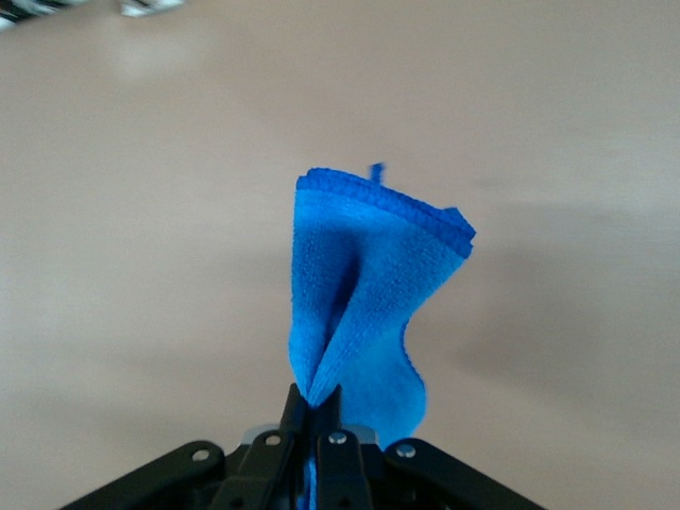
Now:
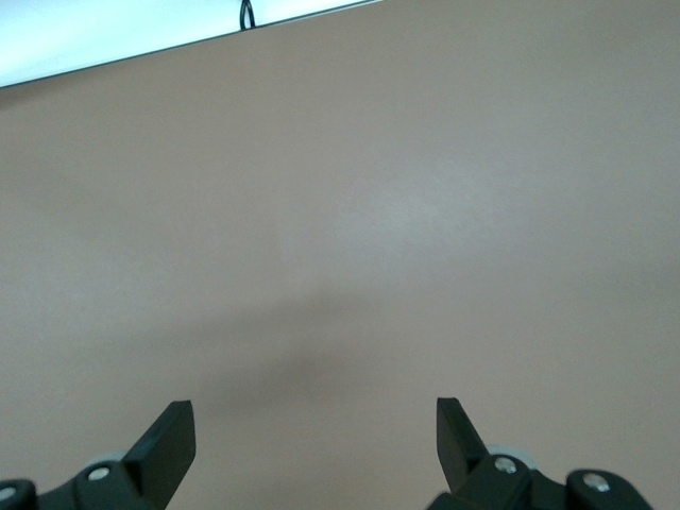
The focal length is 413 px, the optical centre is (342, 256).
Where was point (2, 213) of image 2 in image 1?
[219, 110]
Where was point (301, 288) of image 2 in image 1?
[639, 296]
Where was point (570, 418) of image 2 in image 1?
out of view
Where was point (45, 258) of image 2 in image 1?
[255, 175]
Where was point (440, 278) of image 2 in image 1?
out of view
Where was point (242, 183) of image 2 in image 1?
[569, 96]
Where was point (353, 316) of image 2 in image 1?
out of view
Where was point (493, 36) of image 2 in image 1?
out of view
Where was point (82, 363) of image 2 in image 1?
[276, 319]
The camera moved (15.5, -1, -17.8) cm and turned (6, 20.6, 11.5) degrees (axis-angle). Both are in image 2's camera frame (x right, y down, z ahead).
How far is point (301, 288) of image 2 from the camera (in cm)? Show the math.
Same point in image 1: (639, 296)
Lens distortion: small
With the camera's turn undone = (639, 296) rotated by (-6, -20.6, -11.5) degrees = (461, 293)
Disparity in x = 461 − 301 = 160 px
Pixels from centre = 461 − 342 = 119 px
Depth = (focal length × move right − pixels from centre × move ahead) / disparity = (413 × 15.5 − 119 × (-17.8)) / 160 = (6401.5 − (-2118.2)) / 160 = 8519.7 / 160 = 53.2 cm
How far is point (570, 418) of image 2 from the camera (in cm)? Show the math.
Same point in image 1: out of view, so can't triangulate
Depth ≈ 50.1 cm
